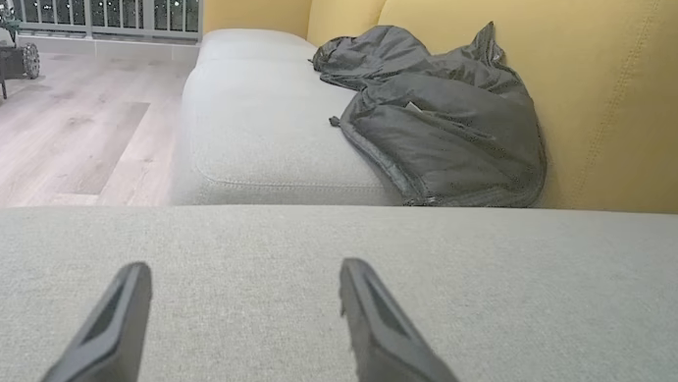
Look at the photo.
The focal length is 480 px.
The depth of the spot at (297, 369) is 296 millimetres.
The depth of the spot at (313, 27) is 2735 millimetres.
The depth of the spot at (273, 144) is 779 millimetres.
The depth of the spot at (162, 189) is 1431 millimetres.
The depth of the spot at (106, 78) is 2873 millimetres.
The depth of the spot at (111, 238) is 415 millimetres.
